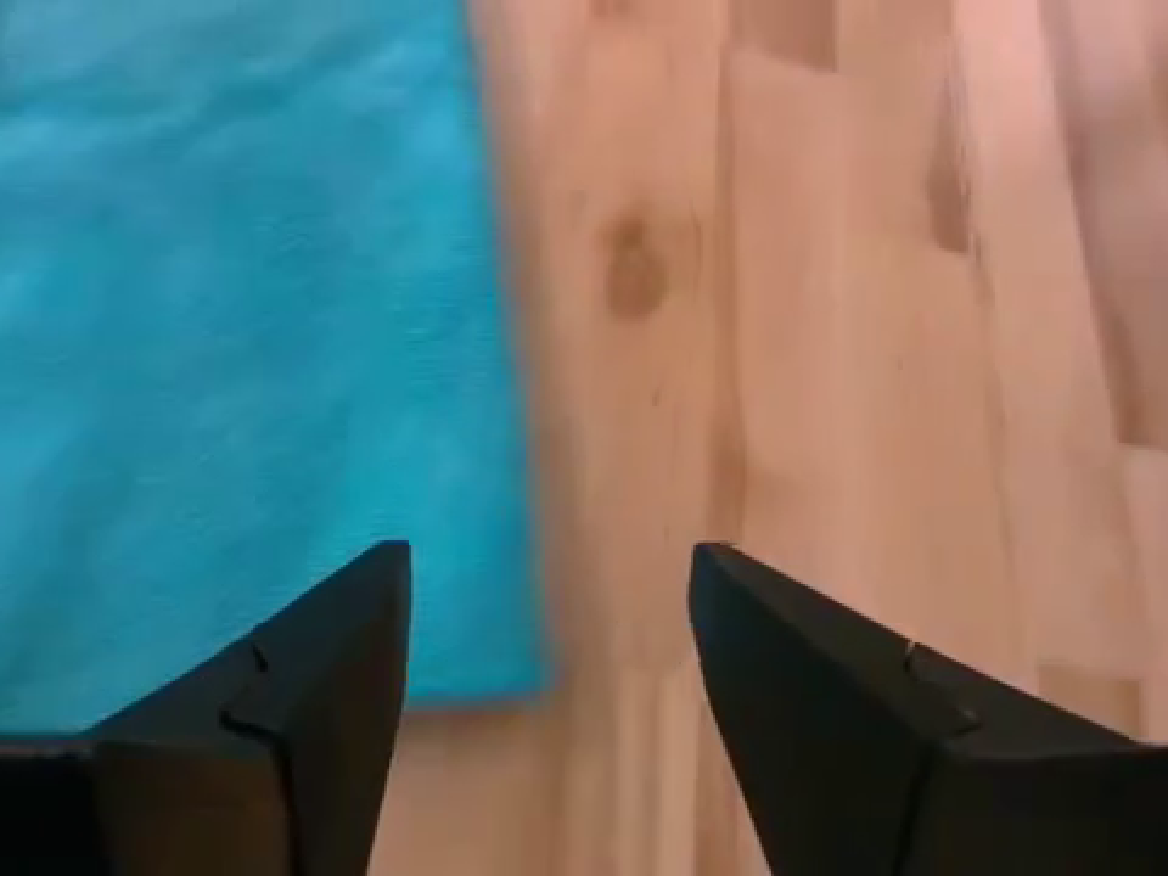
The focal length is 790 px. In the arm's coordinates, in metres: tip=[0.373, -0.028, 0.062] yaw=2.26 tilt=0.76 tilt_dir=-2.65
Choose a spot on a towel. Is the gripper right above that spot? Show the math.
Towel: at (203, 400)
Where the gripper would land: (477, 656)
Error right in the picture ≈ -0.067 m
Error up in the picture ≈ 0.058 m
Picture right, in the arm's axes = (cos(yaw), sin(yaw)) = (cos(2.26), sin(2.26)) = (-0.636, 0.772)
Picture up, in the arm's axes = (-sin(yaw), cos(yaw)) = (-0.772, -0.636)
Move = error right * picture right + error up * picture up = -0.067 * (-0.636, 0.772) + 0.058 * (-0.772, -0.636) = (-0.002, -0.089) m
New position = tip + move = (0.373, -0.028) + (-0.002, -0.089) = (0.371, -0.117) m
Length of the move = sqrt((-0.002)^2 + (-0.089)^2) = 0.089 m
Lined up (within 0.02 m)? 0.089 >= 0.02, so no
